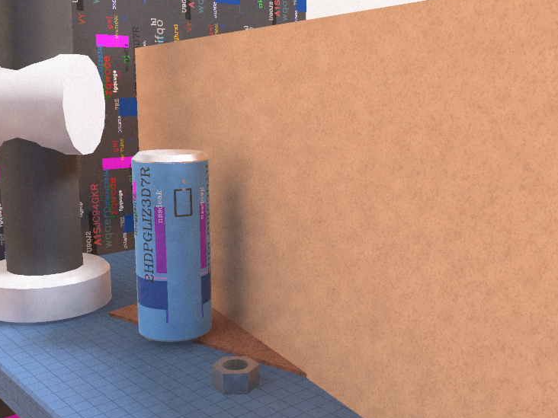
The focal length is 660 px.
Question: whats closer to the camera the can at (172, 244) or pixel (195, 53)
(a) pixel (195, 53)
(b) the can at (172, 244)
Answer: (b)

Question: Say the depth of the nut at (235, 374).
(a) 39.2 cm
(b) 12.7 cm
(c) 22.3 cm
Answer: (a)

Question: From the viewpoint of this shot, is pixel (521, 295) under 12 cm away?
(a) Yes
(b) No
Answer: (b)

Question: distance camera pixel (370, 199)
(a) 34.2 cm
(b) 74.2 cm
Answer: (a)

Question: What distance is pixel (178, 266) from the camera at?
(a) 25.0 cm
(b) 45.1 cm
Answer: (b)

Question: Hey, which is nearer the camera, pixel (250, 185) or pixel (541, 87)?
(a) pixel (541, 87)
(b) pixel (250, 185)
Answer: (a)

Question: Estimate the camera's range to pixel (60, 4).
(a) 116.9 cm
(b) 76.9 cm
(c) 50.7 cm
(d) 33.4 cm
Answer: (c)

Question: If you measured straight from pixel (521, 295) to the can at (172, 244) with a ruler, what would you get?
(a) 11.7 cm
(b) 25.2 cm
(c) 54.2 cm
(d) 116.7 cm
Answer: (b)

